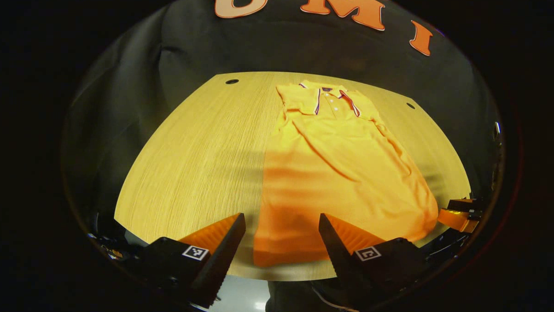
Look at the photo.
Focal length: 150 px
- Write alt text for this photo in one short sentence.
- An orange polo shirt lies on a wooden table in front of an open gripper.
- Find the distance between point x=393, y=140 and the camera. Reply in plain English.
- From where the picture was taken, point x=393, y=140 is about 27.5 centimetres away.
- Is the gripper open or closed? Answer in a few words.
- It is open.
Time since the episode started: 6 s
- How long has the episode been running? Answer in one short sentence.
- The episode has been running for 6 seconds.
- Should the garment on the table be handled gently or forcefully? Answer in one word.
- Gently
